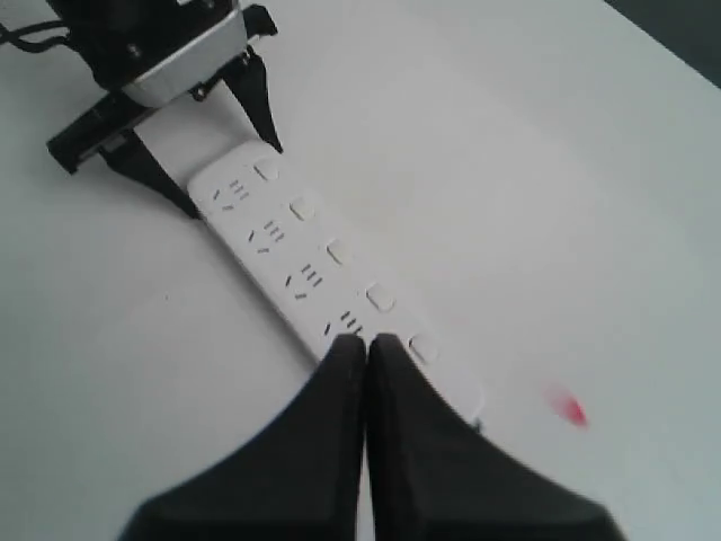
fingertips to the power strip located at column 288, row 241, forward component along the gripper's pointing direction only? 10.1 inches
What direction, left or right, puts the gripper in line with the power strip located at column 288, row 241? Left
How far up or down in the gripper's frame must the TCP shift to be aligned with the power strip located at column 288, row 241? 2.2 inches down
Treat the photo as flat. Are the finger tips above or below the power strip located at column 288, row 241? Below
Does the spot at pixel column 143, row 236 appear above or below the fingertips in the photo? Above
